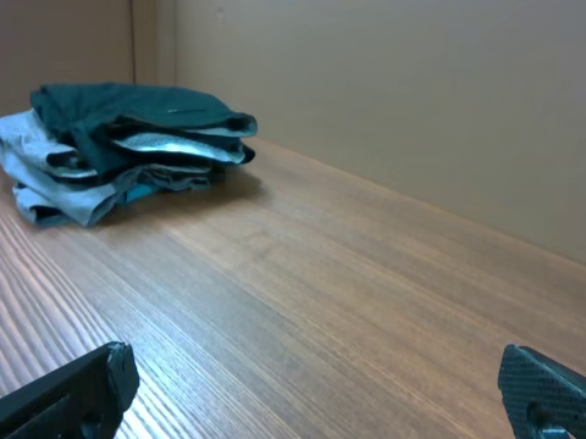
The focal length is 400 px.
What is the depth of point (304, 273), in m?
0.441
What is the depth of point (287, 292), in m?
0.408
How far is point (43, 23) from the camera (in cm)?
74.7
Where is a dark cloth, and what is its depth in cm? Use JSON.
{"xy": [173, 110], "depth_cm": 60.2}
